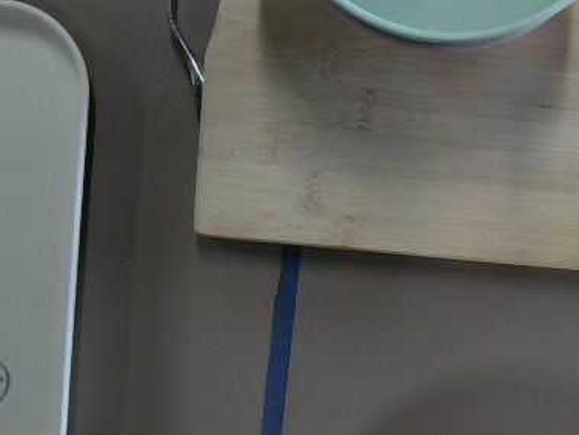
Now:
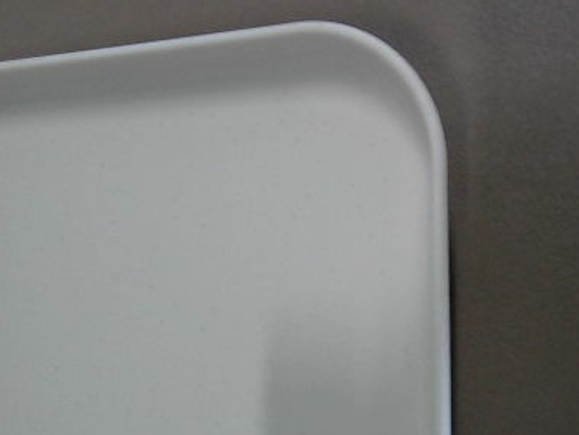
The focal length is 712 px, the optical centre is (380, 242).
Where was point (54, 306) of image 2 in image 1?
out of view
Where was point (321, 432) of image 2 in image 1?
out of view
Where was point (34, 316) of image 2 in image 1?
out of view
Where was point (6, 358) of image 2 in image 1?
out of view
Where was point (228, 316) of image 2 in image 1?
out of view
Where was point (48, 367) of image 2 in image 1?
out of view
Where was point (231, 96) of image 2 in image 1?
out of view
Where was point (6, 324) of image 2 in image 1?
out of view
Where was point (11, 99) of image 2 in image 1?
out of view
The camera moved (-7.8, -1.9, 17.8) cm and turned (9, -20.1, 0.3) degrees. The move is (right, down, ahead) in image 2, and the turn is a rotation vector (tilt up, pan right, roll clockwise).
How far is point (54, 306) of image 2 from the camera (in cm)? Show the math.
Same point in image 1: out of view, so can't triangulate
Estimated depth: about 21.1 cm
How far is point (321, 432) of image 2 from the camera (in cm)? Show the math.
Same point in image 1: out of view, so can't triangulate
Estimated depth: about 18.7 cm
